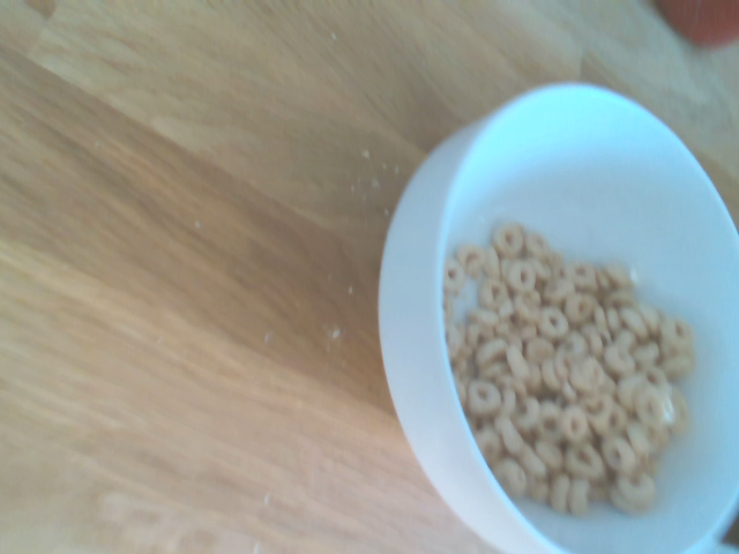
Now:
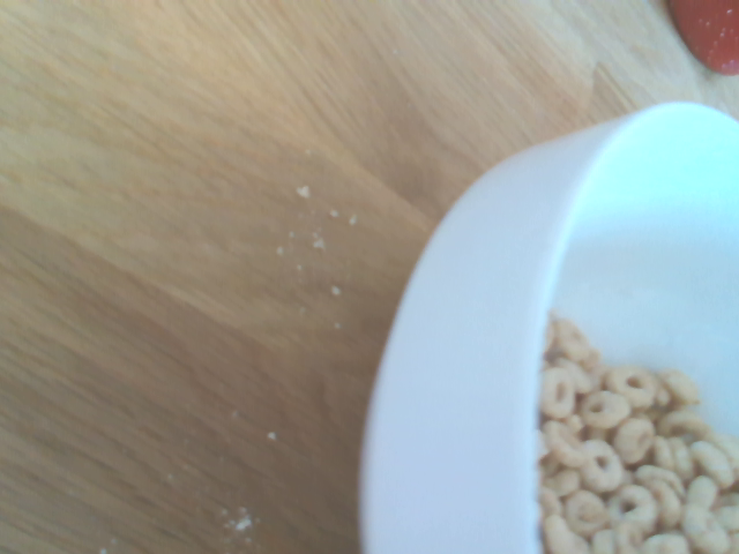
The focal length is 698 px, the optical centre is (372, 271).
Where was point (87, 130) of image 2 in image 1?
[250, 126]
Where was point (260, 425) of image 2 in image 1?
[343, 283]
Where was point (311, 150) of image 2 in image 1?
[370, 129]
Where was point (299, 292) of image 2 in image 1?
[364, 212]
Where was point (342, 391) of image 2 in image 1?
hidden
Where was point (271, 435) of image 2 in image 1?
[350, 289]
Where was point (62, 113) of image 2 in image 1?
[238, 118]
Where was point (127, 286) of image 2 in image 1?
[273, 206]
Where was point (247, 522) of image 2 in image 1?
[338, 333]
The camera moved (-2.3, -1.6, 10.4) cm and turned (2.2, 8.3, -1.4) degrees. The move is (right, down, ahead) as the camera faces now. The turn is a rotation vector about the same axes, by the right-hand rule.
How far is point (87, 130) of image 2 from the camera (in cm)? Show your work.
Match in image 1: (250, 126)
Lens distortion: small
With the camera's turn undone = (250, 126) rotated by (-2.2, -8.3, 1.4) degrees = (147, 145)
Shift in x = 147 - 87 = 60 px
Pixels from centre = 147 - 372 = -225 px
Depth = (focal length · move right - pixels from centre · move ahead) / shift = (698 · (-2.3) - (-225) · 10.4) / 60 = (-1605.4 - (-2340)) / 60 = 734.6 / 60 = 12.2 cm
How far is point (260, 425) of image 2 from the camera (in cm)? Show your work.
Match in image 1: (343, 283)
Lens distortion: small
With the camera's turn undone = (343, 283) rotated by (-2.2, -8.3, 1.4) degrees = (240, 308)
Shift in y = 308 - 425 = -117 px
Pixels from centre = 308 - 271 = 37 px
Depth = (focal length · move down - pixels from centre · move ahead) / shift = (698 · (-1.6) - 37 · 10.4) / (-117) = (-1116.8 - 384.8) / (-117) = -1501.6 / (-117) = 12.8 cm
